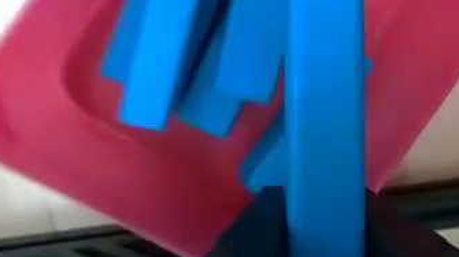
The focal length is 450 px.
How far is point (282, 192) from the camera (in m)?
0.10
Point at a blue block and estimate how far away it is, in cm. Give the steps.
Location: (324, 112)
Edge pixels: (285, 126), (365, 126)
Size in pixels = 365 - 285 = 80 px
Real size ≈ 1.5 cm
Distance from the camera = focal length * real size / size in pixels = 450 * 1.5 / 80 = 8.4 cm
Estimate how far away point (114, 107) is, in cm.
19.4
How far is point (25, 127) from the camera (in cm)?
14.5
